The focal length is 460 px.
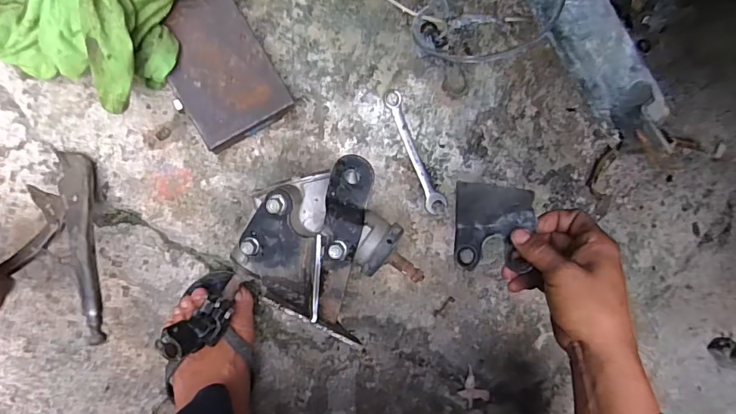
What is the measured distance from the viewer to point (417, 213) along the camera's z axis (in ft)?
1.942

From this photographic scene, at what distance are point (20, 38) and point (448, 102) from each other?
488 mm

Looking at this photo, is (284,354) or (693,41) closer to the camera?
(284,354)

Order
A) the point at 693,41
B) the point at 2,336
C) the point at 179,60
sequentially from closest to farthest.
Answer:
1. the point at 179,60
2. the point at 2,336
3. the point at 693,41

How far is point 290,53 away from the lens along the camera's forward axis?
0.574m

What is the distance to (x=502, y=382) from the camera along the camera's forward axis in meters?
0.617

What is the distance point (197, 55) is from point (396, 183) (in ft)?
0.906

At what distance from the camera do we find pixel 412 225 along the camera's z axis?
592mm

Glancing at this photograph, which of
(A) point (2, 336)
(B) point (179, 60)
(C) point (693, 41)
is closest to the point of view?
(B) point (179, 60)

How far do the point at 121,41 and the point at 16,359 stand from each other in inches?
16.60

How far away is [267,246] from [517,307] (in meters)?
0.344

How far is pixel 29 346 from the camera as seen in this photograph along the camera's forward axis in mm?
569

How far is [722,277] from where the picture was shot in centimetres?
68.6

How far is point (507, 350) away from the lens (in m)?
0.608

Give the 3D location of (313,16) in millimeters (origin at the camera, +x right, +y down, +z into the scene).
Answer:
(-68, -241, 579)

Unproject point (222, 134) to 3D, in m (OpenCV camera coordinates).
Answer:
(-0.160, -0.079, 0.504)

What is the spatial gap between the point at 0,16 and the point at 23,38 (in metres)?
0.062

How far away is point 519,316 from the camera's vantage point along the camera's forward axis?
0.607 m

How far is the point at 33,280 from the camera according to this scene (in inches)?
22.41

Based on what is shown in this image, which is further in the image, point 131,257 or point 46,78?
point 131,257

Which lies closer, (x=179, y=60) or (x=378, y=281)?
(x=179, y=60)

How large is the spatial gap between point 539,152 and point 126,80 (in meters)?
0.503

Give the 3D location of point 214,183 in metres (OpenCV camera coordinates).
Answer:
(-0.184, -0.028, 0.551)
